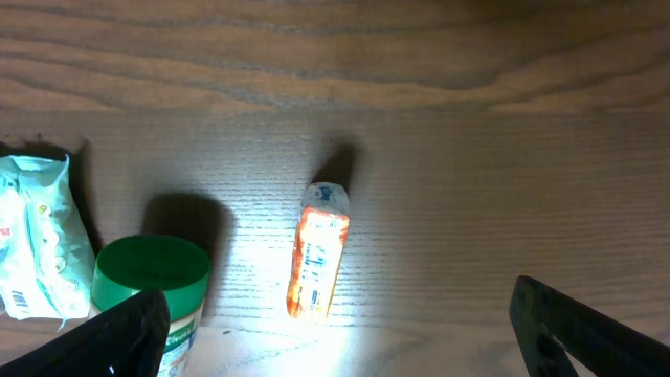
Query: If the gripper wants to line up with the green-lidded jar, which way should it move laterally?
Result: left
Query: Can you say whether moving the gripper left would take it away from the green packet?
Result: Nope
